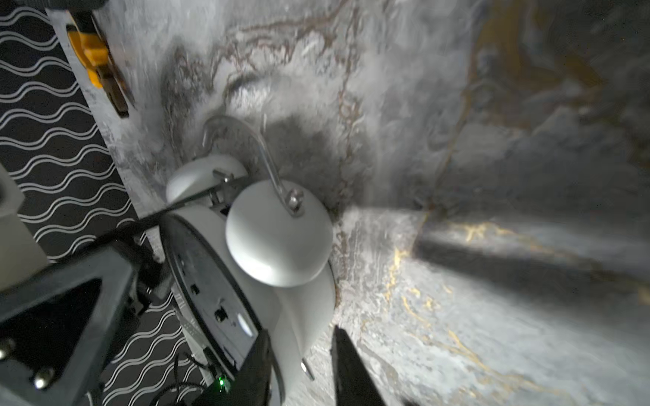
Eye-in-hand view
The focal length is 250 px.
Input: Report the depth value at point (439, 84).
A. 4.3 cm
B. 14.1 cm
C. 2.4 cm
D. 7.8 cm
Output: D. 7.8 cm
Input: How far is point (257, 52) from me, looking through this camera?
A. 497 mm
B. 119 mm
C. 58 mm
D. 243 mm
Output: B. 119 mm
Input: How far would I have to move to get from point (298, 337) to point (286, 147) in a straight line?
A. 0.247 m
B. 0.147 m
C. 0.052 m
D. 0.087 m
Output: D. 0.087 m
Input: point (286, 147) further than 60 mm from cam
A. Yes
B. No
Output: A. Yes
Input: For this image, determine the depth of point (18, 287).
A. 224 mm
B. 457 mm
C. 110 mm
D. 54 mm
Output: C. 110 mm
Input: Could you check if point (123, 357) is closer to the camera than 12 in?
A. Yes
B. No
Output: B. No
